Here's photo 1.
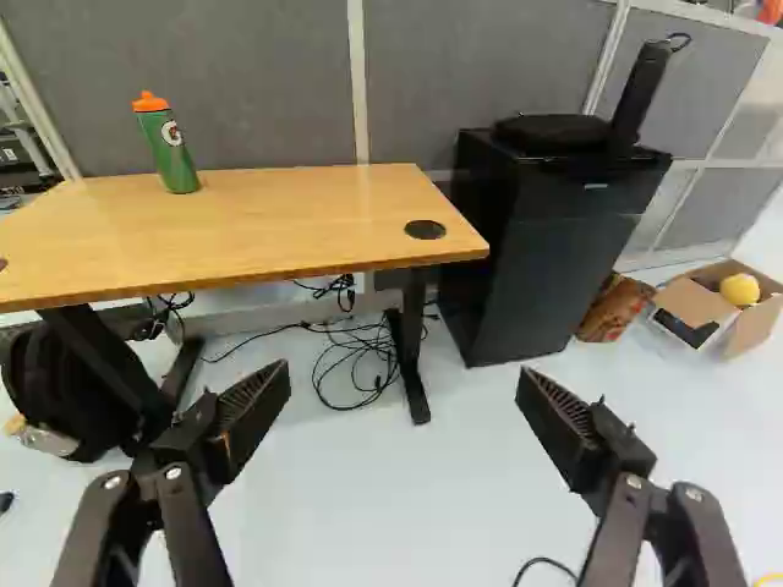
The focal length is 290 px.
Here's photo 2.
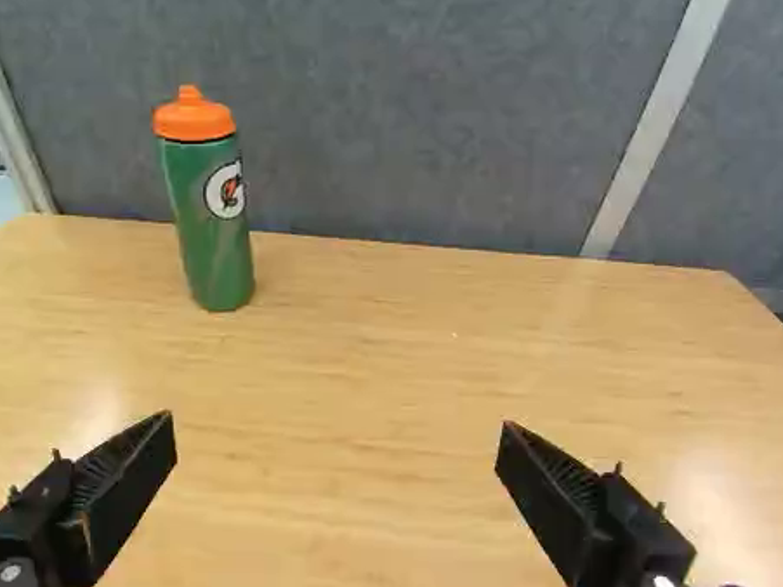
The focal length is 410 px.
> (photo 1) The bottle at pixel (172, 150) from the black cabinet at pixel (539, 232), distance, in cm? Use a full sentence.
As the crow flies, the bottle at pixel (172, 150) to the black cabinet at pixel (539, 232) is 97.3cm.
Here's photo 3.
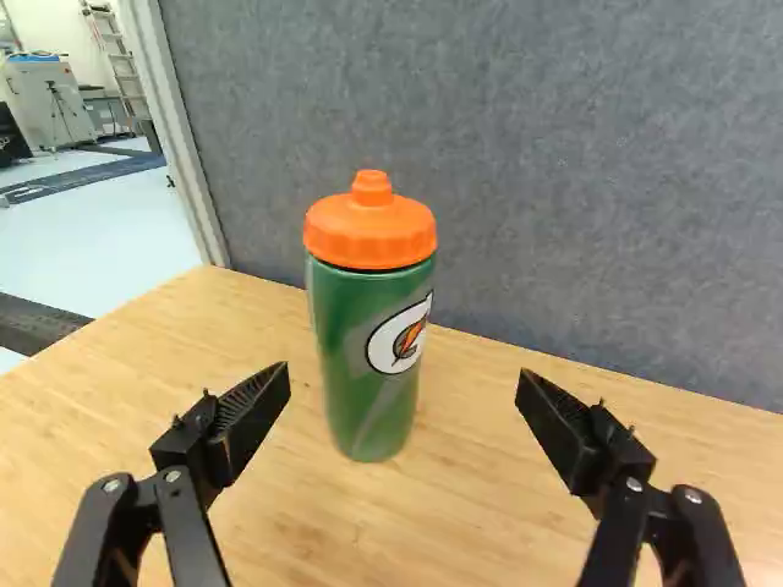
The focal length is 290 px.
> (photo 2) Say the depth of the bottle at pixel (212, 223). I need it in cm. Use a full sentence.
The picture puts the bottle at pixel (212, 223) at a depth of 40.9cm.
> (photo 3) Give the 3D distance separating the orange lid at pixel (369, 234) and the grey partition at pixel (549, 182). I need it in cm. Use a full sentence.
A straight line from the orange lid at pixel (369, 234) to the grey partition at pixel (549, 182) would be 24.1cm long.
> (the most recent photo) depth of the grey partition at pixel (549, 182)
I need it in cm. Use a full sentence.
The grey partition at pixel (549, 182) appears at a camera distance of 28.8cm.
